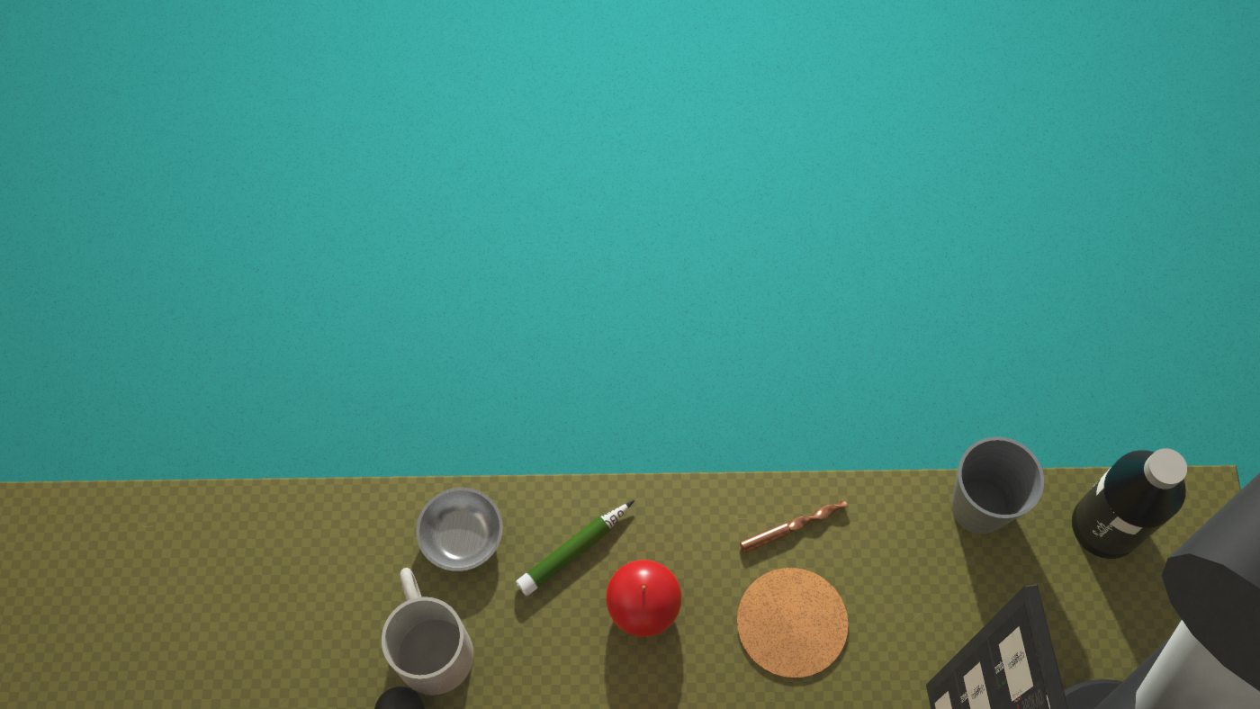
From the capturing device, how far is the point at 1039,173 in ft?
7.256

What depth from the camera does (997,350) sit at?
2093 mm

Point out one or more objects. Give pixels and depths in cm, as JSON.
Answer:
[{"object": "coaster", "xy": [792, 623], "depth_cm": 124.8}, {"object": "mug", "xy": [427, 641], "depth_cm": 124.5}]

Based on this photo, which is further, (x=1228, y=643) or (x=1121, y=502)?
(x=1121, y=502)

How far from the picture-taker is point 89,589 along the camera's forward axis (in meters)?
1.271

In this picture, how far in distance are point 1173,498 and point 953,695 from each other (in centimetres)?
25.8

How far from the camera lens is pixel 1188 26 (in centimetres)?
231.8

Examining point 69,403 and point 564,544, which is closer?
point 564,544

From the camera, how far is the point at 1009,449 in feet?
4.058

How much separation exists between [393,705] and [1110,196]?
1.480 metres

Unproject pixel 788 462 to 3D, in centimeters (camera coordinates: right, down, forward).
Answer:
(22.7, 15.5, 202.7)

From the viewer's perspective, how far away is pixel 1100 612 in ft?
4.113

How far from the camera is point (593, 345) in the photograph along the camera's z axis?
2103 mm

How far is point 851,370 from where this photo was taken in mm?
2083

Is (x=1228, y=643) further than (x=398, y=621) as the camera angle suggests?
No

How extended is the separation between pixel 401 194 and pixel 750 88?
58.1cm

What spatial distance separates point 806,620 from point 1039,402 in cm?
93.7

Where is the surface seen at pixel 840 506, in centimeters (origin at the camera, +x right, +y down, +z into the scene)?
(19.0, 13.7, 128.4)
